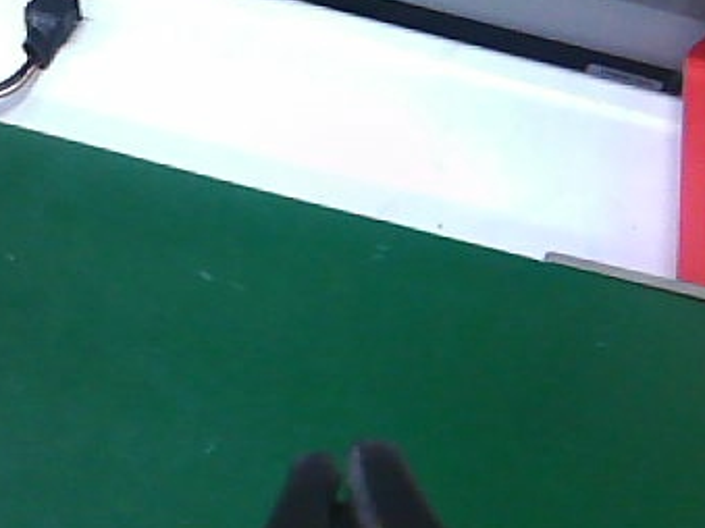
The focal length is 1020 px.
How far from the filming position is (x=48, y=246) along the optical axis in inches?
13.00

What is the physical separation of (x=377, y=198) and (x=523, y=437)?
16.0 cm

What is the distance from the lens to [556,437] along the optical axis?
0.320 meters

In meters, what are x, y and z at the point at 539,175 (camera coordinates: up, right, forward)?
(0.040, 0.086, 0.469)

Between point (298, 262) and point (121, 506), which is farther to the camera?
point (298, 262)

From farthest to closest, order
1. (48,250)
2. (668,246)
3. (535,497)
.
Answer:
(668,246)
(48,250)
(535,497)

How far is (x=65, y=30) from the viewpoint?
473mm

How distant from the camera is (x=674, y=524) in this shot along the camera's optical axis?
310 mm

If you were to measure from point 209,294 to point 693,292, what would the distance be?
0.544ft

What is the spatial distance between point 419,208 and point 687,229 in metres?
0.112

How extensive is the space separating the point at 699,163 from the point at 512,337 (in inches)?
6.30

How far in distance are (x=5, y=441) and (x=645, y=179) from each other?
0.312 metres

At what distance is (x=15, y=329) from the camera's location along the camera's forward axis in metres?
0.313

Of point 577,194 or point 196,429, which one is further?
point 577,194

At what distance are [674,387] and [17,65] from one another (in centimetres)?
31.5

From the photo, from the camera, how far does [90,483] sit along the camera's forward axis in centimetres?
29.0

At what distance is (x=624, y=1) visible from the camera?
472 mm

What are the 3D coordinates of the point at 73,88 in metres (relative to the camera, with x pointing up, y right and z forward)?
(0.079, -0.126, 0.460)

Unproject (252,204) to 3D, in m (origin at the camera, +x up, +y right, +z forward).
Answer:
(0.020, -0.034, 0.350)

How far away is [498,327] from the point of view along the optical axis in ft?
1.108

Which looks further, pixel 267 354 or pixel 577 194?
pixel 577 194

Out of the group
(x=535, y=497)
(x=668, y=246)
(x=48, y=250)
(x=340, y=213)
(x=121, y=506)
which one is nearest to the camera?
(x=121, y=506)

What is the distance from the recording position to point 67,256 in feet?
1.081
